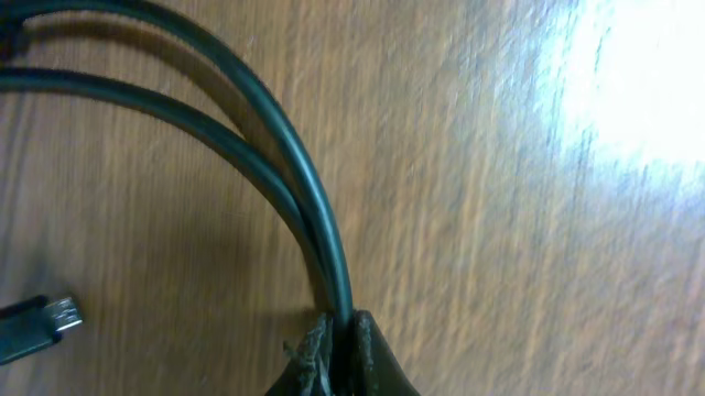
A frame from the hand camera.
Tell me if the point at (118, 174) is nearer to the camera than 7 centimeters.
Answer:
No
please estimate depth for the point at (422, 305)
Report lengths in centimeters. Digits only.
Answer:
9.7
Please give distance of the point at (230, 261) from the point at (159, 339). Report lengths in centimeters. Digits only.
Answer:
3.5
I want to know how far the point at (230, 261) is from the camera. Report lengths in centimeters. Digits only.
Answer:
10.5
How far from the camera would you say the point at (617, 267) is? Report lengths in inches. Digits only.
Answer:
3.5
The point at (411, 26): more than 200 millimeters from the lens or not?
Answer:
No
